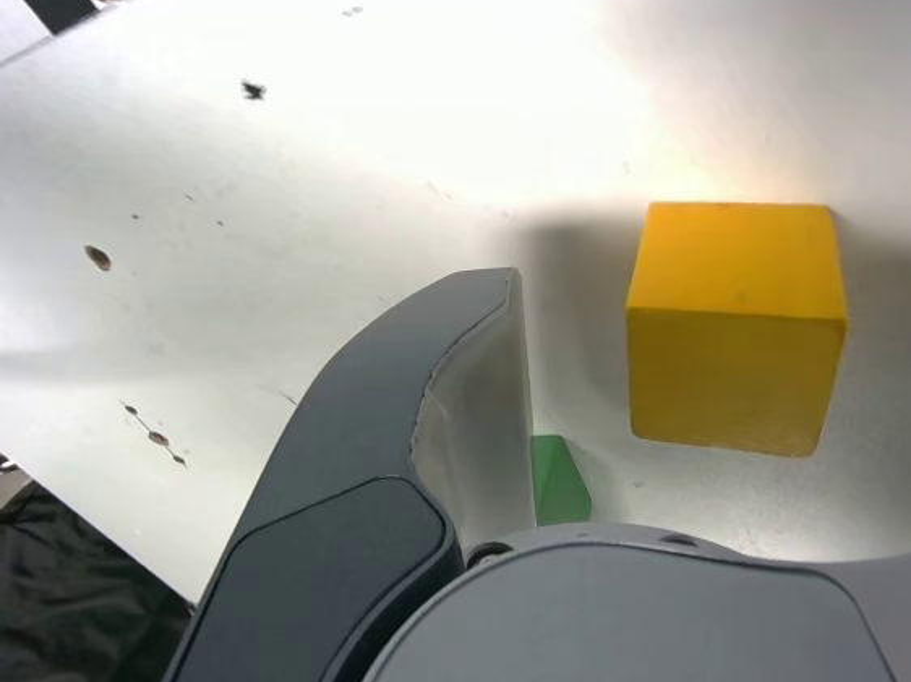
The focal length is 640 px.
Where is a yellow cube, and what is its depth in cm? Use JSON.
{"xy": [736, 303], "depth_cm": 11.0}
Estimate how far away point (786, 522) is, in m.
0.217
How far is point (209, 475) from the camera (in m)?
0.321
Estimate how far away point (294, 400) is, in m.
0.252
